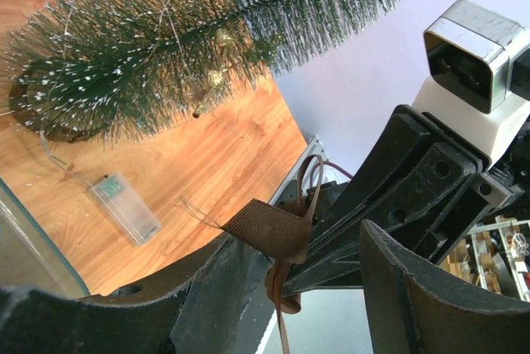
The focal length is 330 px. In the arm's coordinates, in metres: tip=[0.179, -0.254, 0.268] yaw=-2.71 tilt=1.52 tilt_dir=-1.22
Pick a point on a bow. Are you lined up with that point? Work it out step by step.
Bow: pixel (275, 227)
Where the gripper would land if lowered straight down: (38, 303)
Offset right in the image ≈ -0.008 m (measured parallel to the ground, though from here the point appears right of the landing spot)
Offset up in the image ≈ -0.002 m
Image right, in the arm's axes = (cos(yaw), sin(yaw)) = (cos(-2.71), sin(-2.71)) = (-0.908, -0.418)
Image up, in the arm's axes = (-sin(yaw), cos(yaw)) = (0.418, -0.908)
Move = offset right × image right + offset up × image up = -0.008 × (-0.908, -0.418) + (-0.002) × (0.418, -0.908) = (0.006, 0.005) m
Goal = tip + move = (0.179, -0.254) + (0.006, 0.005) = (0.185, -0.249) m
Length of the move = √(0.006² + 0.005²) = 0.008 m
Lined up (within 0.02 m)? 0.008 < 0.02, so yes
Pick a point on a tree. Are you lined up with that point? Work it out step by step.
Tree: pixel (128, 66)
Where the gripper would land if lowered straight down: (38, 303)
Offset right in the image ≈ -0.059 m (measured parallel to the ground, though from here the point appears right of the landing spot)
Offset up in the image ≈ 0.126 m
Image right, in the arm's axes = (cos(yaw), sin(yaw)) = (cos(-2.71), sin(-2.71)) = (-0.908, -0.418)
Image up, in the arm's axes = (-sin(yaw), cos(yaw)) = (0.418, -0.908)
Move = offset right × image right + offset up × image up = -0.059 × (-0.908, -0.418) + 0.126 × (0.418, -0.908) = (0.106, -0.090) m
Goal = tip + move = (0.179, -0.254) + (0.106, -0.090) = (0.285, -0.344) m
Length of the move = √(0.106² + (-0.090)²) = 0.139 m
Lined up (within 0.02 m)? 0.139 ≥ 0.02, so no
